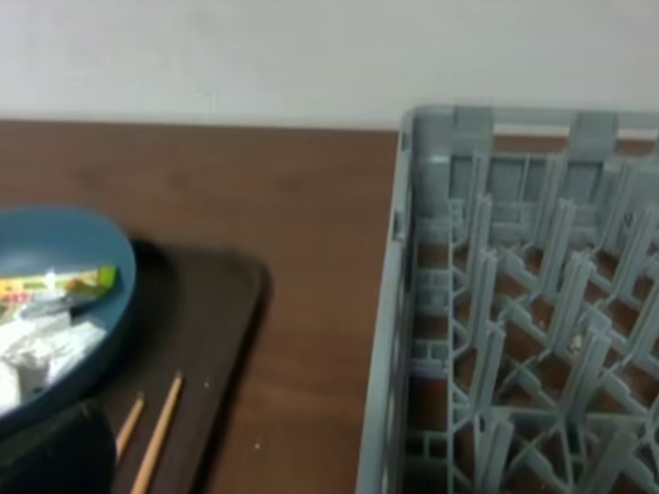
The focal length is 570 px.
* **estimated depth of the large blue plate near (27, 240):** 42.7 cm
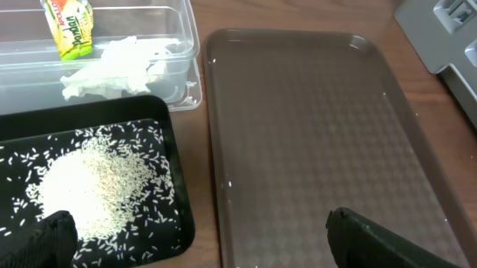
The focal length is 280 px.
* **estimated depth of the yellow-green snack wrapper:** 36.2 cm
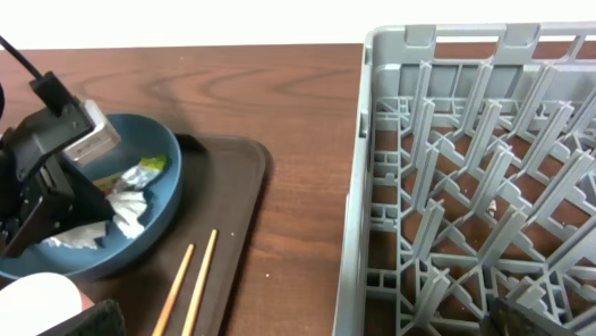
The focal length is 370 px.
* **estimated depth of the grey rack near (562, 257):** 27.2 cm
